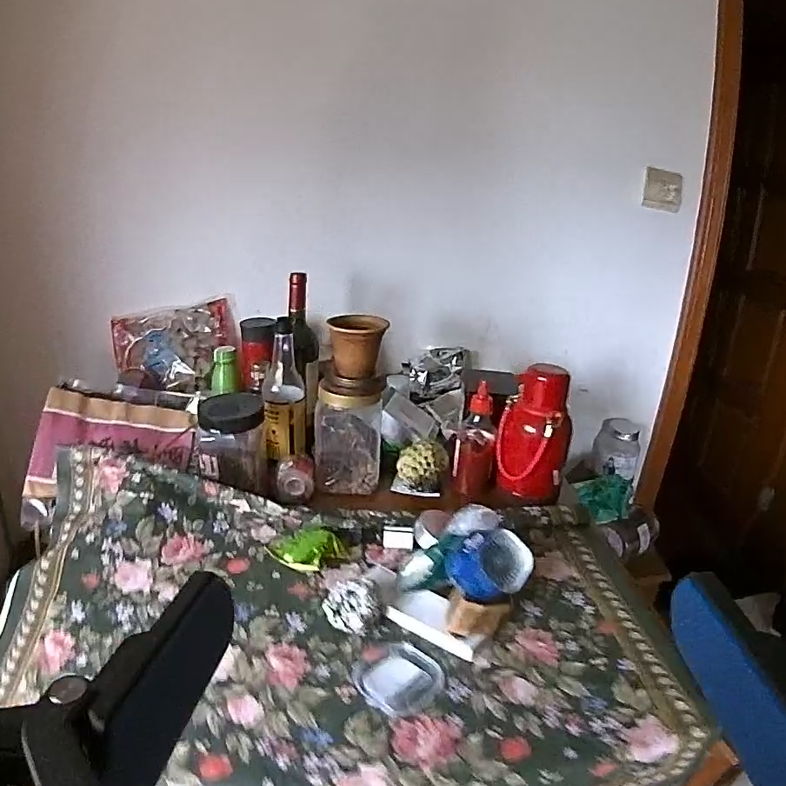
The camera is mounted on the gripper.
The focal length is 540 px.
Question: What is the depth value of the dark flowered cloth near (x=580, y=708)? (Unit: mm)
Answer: Roughly 448 millimetres

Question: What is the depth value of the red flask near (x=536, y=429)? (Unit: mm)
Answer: Roughly 721 millimetres

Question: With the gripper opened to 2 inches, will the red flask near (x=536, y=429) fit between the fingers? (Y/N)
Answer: N

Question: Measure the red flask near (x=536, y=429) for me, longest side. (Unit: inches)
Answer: Roughly 7.7 inches

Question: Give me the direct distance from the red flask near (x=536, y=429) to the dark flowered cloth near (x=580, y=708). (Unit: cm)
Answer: Roughly 38.0 centimetres

